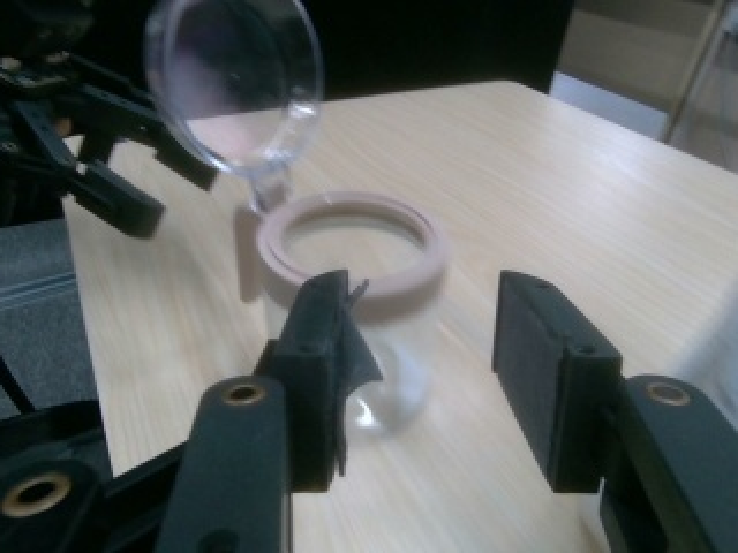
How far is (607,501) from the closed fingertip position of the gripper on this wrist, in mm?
54

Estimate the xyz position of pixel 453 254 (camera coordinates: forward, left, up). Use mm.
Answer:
(372, -63, 16)

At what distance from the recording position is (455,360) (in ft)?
0.931

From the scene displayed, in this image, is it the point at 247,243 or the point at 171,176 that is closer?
the point at 247,243

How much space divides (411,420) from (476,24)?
3.051 feet

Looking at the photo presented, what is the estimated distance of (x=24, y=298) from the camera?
1.354 metres

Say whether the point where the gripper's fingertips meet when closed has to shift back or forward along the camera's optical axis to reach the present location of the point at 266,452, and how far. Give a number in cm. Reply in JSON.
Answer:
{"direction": "back", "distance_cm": 5.4}

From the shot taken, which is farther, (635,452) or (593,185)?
(593,185)

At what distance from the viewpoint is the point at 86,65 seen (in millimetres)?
297

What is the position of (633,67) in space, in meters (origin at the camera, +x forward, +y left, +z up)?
(1.465, -0.784, 0.620)

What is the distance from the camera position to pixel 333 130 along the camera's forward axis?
0.550m

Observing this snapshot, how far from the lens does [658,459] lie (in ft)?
0.188

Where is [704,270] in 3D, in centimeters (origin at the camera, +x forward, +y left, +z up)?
(37.1, -25.3, 0.4)

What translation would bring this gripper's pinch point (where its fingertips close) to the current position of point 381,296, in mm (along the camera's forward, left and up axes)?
(70, 6, -1)

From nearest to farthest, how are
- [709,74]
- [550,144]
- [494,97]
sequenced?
[550,144] < [494,97] < [709,74]

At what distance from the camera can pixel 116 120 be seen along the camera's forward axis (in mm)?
299

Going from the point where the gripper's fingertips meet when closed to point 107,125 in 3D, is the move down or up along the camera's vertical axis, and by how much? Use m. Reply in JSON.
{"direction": "up", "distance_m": 0.096}

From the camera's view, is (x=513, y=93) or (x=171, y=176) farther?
(x=513, y=93)

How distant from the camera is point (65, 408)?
1.550 feet

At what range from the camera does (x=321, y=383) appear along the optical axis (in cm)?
7.3

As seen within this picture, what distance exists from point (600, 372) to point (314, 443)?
0.044m

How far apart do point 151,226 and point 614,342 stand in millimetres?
272

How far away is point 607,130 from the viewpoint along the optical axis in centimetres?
59.6

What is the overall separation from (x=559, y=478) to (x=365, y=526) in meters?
0.149

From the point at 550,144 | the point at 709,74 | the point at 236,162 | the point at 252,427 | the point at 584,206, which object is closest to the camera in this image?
the point at 252,427

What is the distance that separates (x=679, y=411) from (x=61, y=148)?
0.280 meters

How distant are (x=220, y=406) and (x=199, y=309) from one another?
25.8 cm
